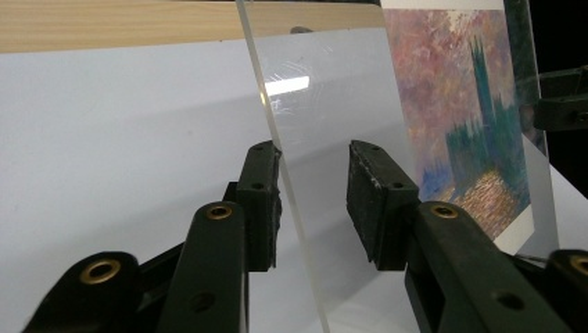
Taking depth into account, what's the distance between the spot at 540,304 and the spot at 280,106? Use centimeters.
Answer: Close to 8.7 centimeters.
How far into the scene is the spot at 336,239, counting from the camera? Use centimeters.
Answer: It's 11.7 centimeters away.
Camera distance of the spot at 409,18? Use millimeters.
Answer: 144 millimeters or so.
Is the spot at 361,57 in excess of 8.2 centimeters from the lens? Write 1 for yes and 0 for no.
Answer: 1
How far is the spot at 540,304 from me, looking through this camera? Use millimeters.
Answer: It's 48 millimeters away.
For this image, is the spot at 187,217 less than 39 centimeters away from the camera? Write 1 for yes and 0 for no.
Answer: 1
